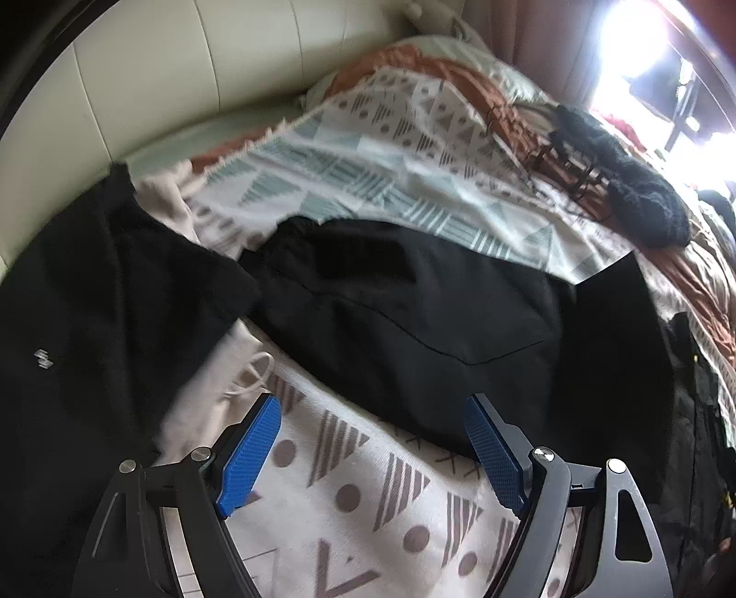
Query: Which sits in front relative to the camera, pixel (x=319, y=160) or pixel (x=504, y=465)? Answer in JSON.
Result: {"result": "pixel (x=504, y=465)"}
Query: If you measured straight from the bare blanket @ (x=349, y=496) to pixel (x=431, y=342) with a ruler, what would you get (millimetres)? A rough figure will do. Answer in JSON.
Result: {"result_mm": 108}
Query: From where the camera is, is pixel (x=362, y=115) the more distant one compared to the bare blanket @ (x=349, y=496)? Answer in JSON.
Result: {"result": true}
